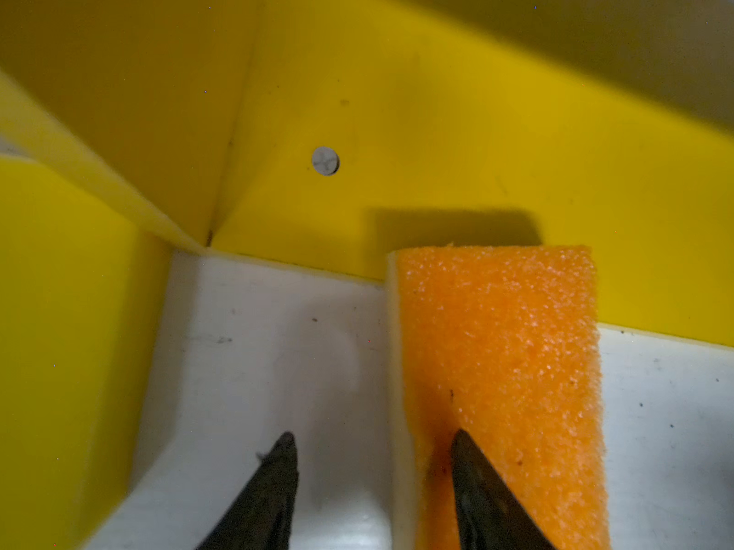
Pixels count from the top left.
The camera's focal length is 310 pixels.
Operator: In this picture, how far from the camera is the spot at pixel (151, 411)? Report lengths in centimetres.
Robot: 9.8 cm.
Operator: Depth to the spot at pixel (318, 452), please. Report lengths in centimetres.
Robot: 10.7 cm.
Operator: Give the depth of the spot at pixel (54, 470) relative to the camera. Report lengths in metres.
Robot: 0.072 m.
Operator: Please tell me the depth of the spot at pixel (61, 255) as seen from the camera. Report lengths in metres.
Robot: 0.077 m.
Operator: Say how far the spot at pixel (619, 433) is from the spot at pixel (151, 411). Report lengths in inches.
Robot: 7.3 in.
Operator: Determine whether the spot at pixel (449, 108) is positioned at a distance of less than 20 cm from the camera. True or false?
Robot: True.
